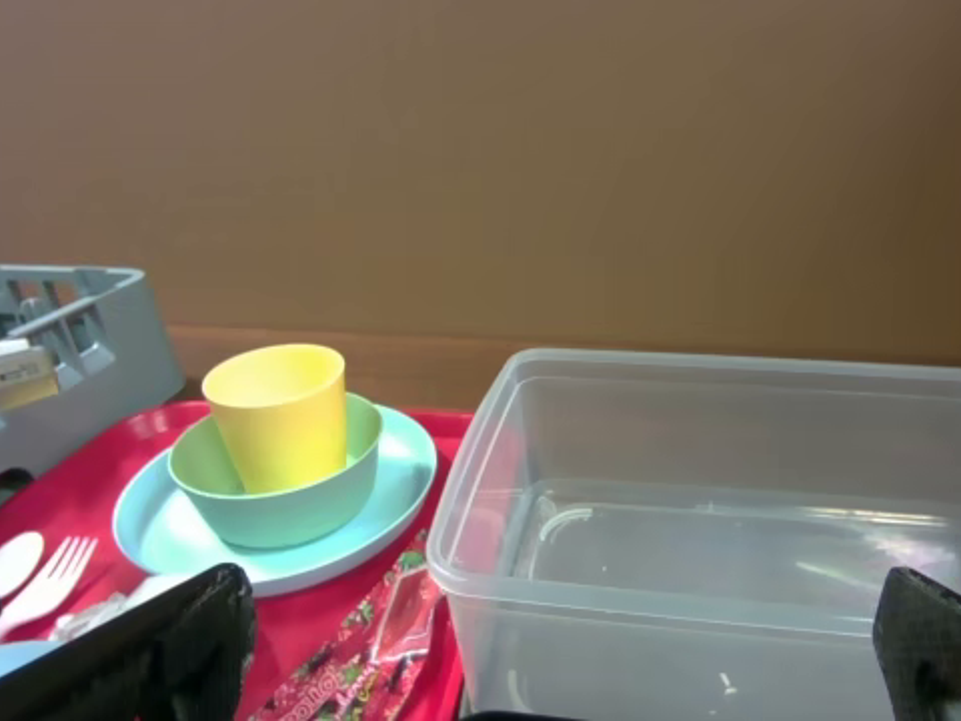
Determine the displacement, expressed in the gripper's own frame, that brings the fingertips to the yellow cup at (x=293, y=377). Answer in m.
0.159 m left, 0.095 m down, 0.264 m forward
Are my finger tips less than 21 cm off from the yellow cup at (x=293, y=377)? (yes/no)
no
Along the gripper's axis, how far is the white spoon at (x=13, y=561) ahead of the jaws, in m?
0.193 m
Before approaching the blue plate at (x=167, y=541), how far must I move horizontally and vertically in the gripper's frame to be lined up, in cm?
22.5 cm left, 17.3 cm down
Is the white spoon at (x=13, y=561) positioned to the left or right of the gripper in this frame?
left
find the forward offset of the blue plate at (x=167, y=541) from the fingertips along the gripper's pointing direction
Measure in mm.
213 mm
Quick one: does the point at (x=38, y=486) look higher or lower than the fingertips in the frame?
higher
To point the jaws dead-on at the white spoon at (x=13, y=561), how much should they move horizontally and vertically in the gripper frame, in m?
0.295 m left, 0.169 m down
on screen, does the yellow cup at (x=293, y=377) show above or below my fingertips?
above
